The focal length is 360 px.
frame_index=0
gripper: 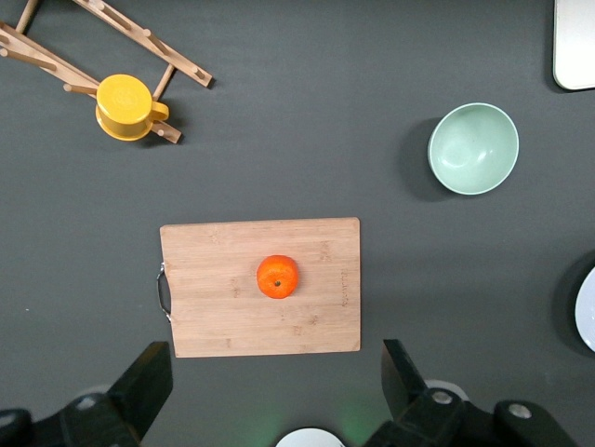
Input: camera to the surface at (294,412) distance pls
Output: 674 millimetres
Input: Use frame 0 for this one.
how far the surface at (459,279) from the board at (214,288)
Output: 427 millimetres
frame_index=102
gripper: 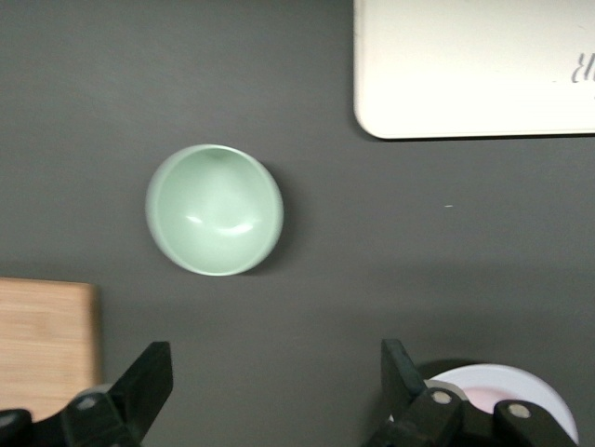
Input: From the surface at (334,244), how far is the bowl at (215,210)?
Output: 143 millimetres
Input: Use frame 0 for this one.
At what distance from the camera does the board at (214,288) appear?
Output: 615 millimetres
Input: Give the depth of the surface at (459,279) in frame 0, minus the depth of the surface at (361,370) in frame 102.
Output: 185 millimetres
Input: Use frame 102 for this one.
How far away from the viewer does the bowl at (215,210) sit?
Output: 416 millimetres
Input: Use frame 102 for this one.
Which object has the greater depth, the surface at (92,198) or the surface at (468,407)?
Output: the surface at (92,198)
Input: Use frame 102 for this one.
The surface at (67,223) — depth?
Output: 434 millimetres
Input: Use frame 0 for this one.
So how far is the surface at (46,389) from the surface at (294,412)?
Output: 461 millimetres
